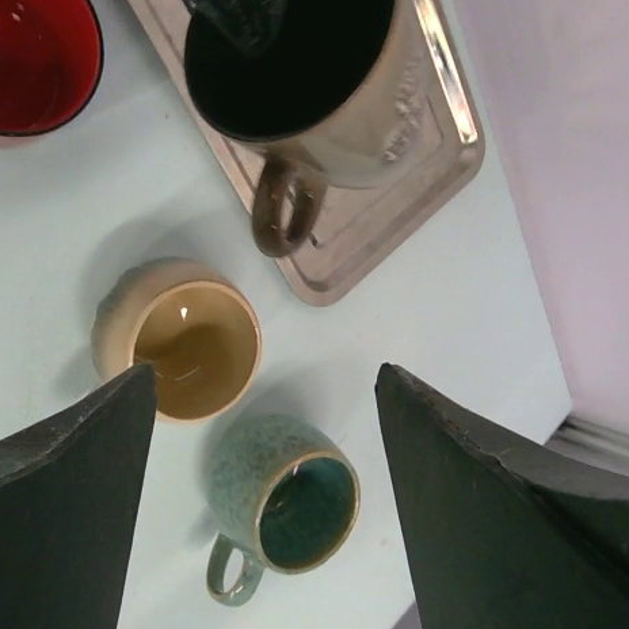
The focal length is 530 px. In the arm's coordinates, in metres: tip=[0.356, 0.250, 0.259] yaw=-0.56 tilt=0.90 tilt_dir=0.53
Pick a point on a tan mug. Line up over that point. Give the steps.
Tan mug: pixel (351, 35)
Spot straight below the gripper: (112, 313)
Offset right in the picture ≈ 0.034 m
Offset up in the picture ≈ 0.099 m
Picture right, in the arm's axes = (cos(yaw), sin(yaw)) = (cos(-0.56), sin(-0.56)) = (0.847, -0.531)
Picture up, in the arm's axes = (-sin(yaw), cos(yaw)) = (0.531, 0.847)
Move = offset right × picture right + offset up × picture up = 0.034 × (0.847, -0.531) + 0.099 × (0.531, 0.847) = (0.081, 0.066) m
Target = tip + move = (0.356, 0.250) + (0.081, 0.066) = (0.437, 0.316) m
Distance to move = √(0.081² + 0.066²) = 0.104 m
Lined up to begin with (within 0.02 m)? 0.104 ≥ 0.02, so no
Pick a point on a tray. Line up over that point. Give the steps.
Tray: pixel (366, 222)
Spot straight below the gripper: (112, 313)
Offset right in the picture ≈ 0.237 m
Offset up in the picture ≈ 0.058 m
Picture right, in the arm's axes = (cos(yaw), sin(yaw)) = (cos(-0.56), sin(-0.56)) = (0.847, -0.531)
Picture up, in the arm's axes = (-sin(yaw), cos(yaw)) = (0.531, 0.847)
Move = offset right × picture right + offset up × picture up = 0.237 × (0.847, -0.531) + 0.058 × (0.531, 0.847) = (0.232, -0.077) m
Target = tip + move = (0.356, 0.250) + (0.232, -0.077) = (0.588, 0.173) m
Distance to move = √(0.232² + (-0.077)²) = 0.244 m
Lined up to begin with (within 0.02 m)? 0.244 ≥ 0.02, so no
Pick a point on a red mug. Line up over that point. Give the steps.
Red mug: pixel (6, 58)
Spot straight below the gripper: (112, 313)
Offset right in the picture ≈ -0.043 m
Offset up in the picture ≈ 0.144 m
Picture right, in the arm's axes = (cos(yaw), sin(yaw)) = (cos(-0.56), sin(-0.56)) = (0.847, -0.531)
Picture up, in the arm's axes = (-sin(yaw), cos(yaw)) = (0.531, 0.847)
Move = offset right × picture right + offset up × picture up = -0.043 × (0.847, -0.531) + 0.144 × (0.531, 0.847) = (0.040, 0.145) m
Target = tip + move = (0.356, 0.250) + (0.040, 0.145) = (0.396, 0.395) m
Distance to move = √(0.040² + 0.145²) = 0.150 m
Lined up to begin with (within 0.02 m)? 0.150 ≥ 0.02, so no
